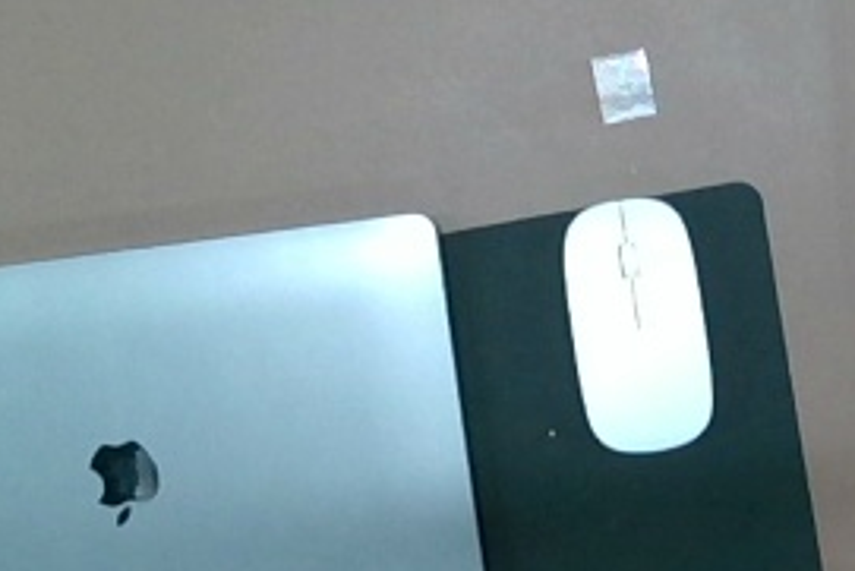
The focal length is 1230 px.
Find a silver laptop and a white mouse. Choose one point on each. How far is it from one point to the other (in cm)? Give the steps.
Silver laptop: pixel (156, 481), depth ~ 54.6 cm
White mouse: pixel (632, 276), depth ~ 54.9 cm
Offset in the image plane ~ 23.2 cm
Depth offset = 54.9 - 54.6 = 0.3 cm
Straight-line distance = sqrt(offset in the image plane**2 + depth offset**2) = sqrt(23.2**2 + 0.3**2) = 23.2 cm
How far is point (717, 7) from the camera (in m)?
0.544
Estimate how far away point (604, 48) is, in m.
0.546
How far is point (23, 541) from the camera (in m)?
0.548
